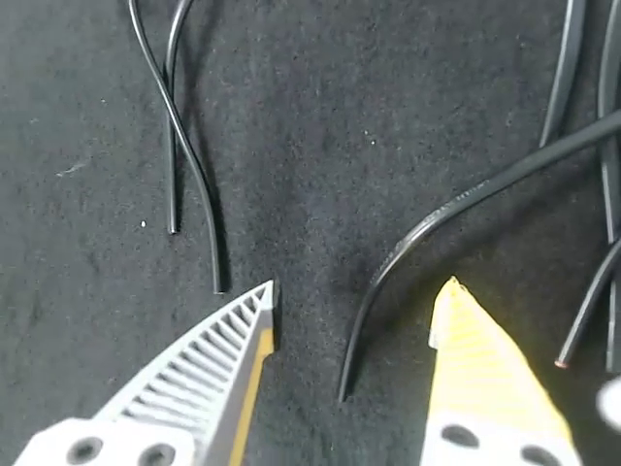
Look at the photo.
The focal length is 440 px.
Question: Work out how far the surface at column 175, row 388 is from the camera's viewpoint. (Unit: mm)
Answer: Approximately 87 millimeters.

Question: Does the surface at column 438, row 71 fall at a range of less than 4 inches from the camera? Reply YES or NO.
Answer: NO

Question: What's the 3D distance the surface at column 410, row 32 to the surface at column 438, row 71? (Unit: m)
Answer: 0.016 meters

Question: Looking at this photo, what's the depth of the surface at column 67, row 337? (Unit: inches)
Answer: About 7.1 inches.

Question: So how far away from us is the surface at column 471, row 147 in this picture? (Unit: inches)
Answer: Its depth is about 5.2 inches.

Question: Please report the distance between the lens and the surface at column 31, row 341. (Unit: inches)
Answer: I'd estimate 7.3 inches.

